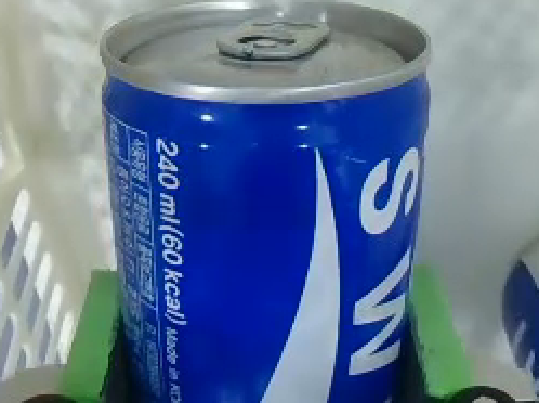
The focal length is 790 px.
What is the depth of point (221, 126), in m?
0.103
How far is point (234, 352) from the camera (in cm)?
11.2
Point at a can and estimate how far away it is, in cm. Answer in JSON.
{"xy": [263, 118], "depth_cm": 10.2}
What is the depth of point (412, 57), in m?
0.114
